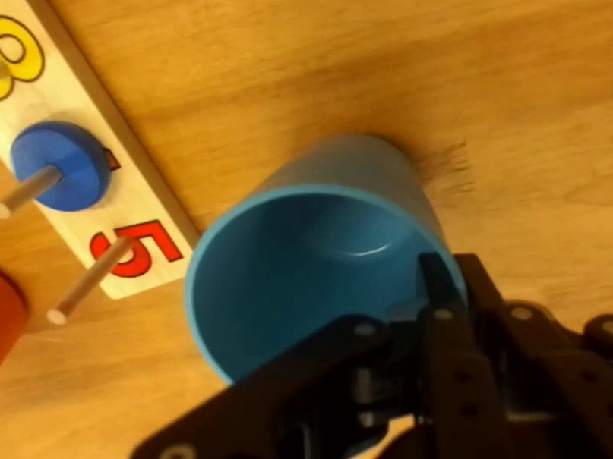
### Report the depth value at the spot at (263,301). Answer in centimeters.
Approximately 18.5 centimeters

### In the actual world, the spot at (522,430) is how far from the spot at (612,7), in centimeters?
Approximately 15.1 centimeters

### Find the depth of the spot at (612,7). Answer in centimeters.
Approximately 17.5 centimeters

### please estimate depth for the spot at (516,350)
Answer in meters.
Approximately 0.112 meters

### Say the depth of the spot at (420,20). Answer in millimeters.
Approximately 190 millimeters

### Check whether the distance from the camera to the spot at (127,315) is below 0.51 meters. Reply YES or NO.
YES

